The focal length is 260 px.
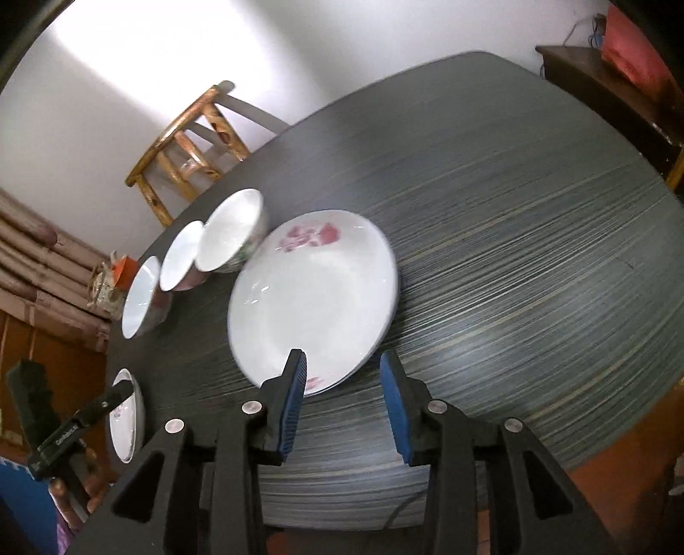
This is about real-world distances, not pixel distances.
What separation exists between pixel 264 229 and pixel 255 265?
39 mm

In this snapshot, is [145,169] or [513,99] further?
[145,169]

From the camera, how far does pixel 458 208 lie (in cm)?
20.5

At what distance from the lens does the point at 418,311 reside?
18.8 cm

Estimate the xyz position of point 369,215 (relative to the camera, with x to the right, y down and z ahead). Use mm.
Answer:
(29, -69, 246)

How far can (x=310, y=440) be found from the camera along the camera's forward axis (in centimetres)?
18.5

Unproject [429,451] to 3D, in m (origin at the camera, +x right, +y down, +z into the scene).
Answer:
(0.025, 0.044, 0.061)

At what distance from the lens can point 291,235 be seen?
0.235m

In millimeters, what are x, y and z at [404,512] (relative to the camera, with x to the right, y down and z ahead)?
(45, 151, 131)

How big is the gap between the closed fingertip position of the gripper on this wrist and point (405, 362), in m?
0.068

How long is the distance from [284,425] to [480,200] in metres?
0.219

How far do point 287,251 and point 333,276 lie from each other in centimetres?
5.3

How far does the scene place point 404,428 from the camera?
0.229ft

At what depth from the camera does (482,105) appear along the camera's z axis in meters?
0.236

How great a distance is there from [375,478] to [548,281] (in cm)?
18.3

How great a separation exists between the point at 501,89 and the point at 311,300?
0.371 metres

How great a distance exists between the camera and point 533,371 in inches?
5.22

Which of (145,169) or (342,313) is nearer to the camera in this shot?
(342,313)

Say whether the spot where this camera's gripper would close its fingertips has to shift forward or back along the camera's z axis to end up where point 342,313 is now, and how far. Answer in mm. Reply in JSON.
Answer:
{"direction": "forward", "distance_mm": 70}

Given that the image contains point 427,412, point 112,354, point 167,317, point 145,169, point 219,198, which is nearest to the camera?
point 427,412

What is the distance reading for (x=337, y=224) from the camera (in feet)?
0.699

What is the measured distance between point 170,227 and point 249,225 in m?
0.365

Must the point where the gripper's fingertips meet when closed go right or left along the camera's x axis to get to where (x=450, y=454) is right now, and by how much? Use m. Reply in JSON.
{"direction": "right", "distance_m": 0.028}

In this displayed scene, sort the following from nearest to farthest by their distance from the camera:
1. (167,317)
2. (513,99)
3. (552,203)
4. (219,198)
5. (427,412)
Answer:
1. (427,412)
2. (552,203)
3. (513,99)
4. (167,317)
5. (219,198)

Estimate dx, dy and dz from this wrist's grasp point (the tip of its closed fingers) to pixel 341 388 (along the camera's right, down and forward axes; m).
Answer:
(0.001, 0.037, 0.062)

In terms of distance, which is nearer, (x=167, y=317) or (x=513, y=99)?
(x=513, y=99)

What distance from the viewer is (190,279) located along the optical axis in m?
0.308
